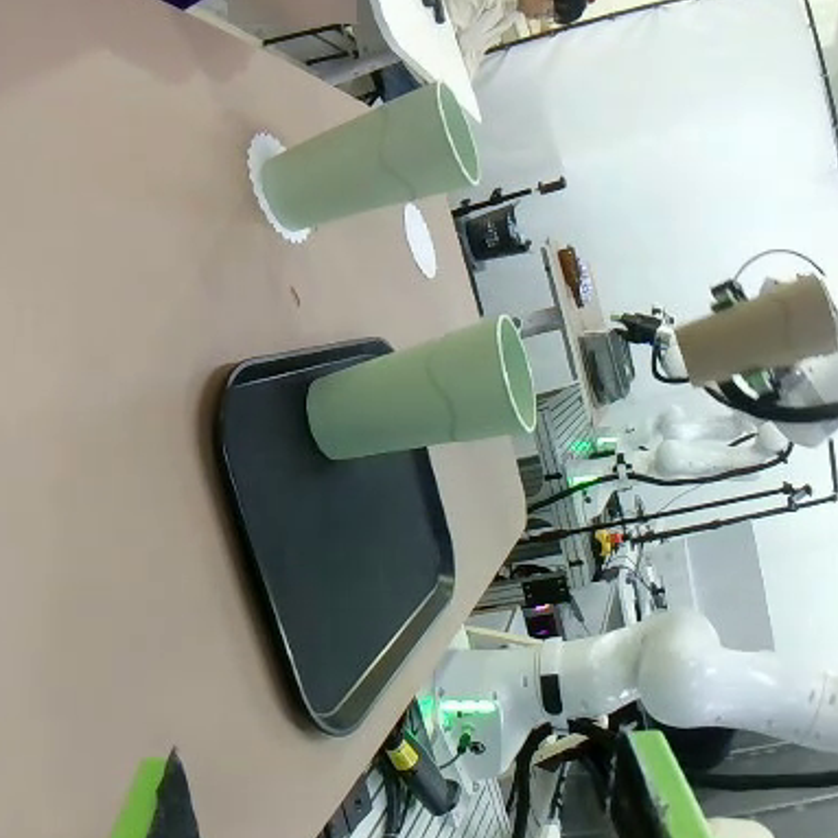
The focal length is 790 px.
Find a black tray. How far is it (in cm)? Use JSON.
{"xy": [346, 541], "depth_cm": 61.3}
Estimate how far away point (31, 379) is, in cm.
34.4
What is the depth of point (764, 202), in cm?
310.4
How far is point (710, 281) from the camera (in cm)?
325.6
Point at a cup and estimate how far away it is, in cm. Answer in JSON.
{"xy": [458, 388], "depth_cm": 53.6}
